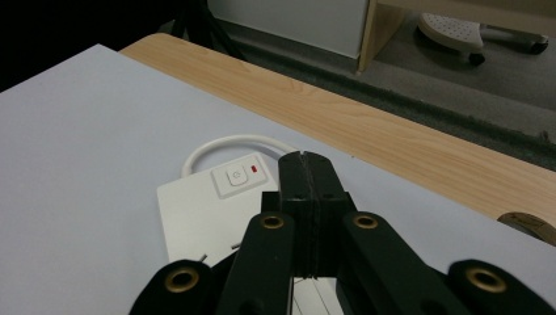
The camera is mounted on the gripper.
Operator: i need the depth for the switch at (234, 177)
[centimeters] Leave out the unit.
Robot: 21.2
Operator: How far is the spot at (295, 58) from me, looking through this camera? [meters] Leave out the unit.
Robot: 1.533
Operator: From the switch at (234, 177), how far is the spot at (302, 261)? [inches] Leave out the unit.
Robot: 5.5
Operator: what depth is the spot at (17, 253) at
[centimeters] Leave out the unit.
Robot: 21.1
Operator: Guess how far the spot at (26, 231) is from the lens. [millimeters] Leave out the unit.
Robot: 223
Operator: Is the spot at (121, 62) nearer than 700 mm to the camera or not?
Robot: yep
